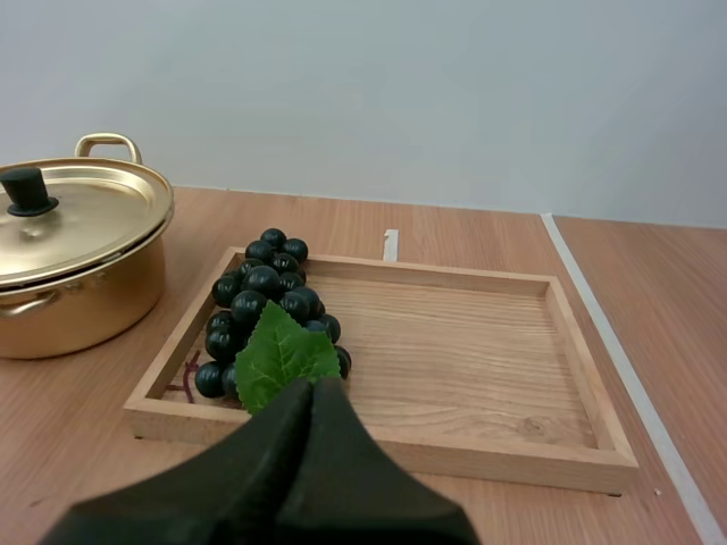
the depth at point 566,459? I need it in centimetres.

21.5 centimetres.

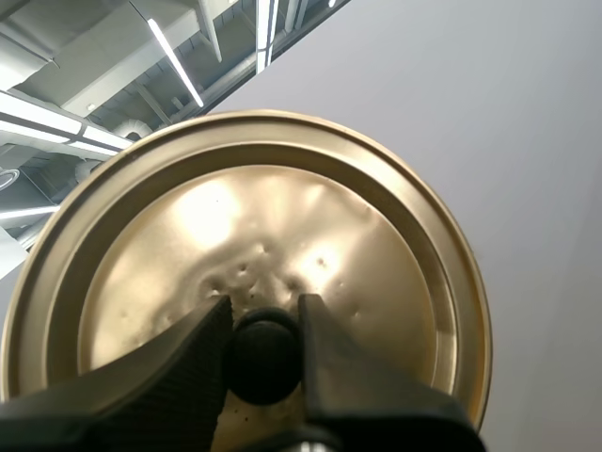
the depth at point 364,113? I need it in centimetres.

44.0 centimetres.

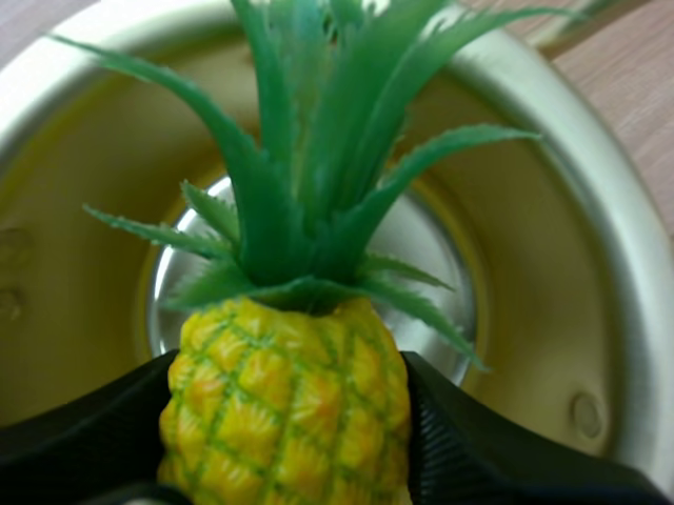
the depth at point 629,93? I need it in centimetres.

14.1 centimetres.

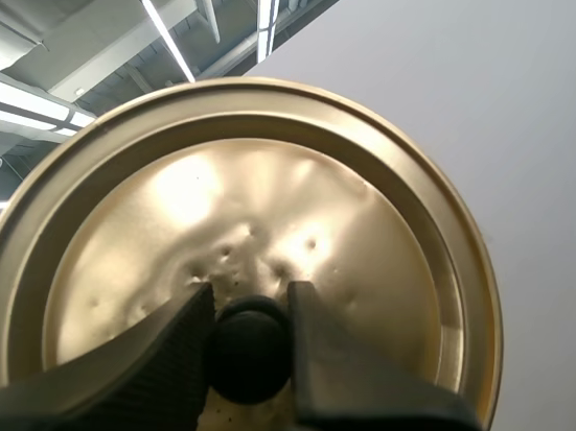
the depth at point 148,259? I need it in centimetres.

14.6 centimetres.

